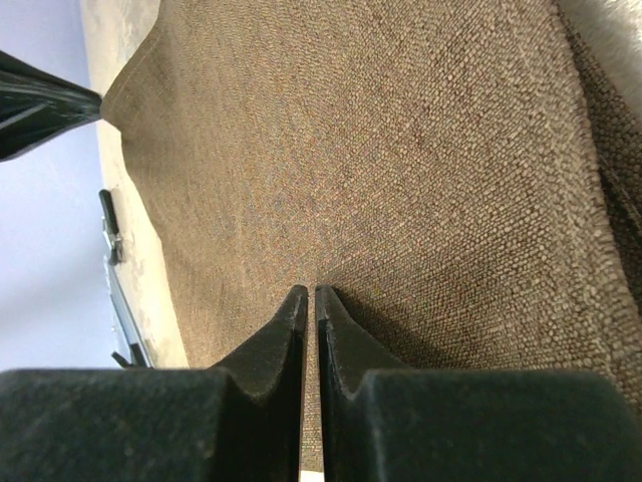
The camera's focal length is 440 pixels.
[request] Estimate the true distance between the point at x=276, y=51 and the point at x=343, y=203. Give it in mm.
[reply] approx 61 mm
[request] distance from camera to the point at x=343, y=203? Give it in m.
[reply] Depth: 0.137 m.
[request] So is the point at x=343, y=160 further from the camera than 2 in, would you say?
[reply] yes
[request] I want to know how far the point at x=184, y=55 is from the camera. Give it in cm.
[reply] Around 22.0 cm.
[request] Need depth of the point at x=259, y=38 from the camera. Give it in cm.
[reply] The point at x=259, y=38 sits about 16.0 cm away.
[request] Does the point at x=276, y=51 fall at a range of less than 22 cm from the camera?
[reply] yes
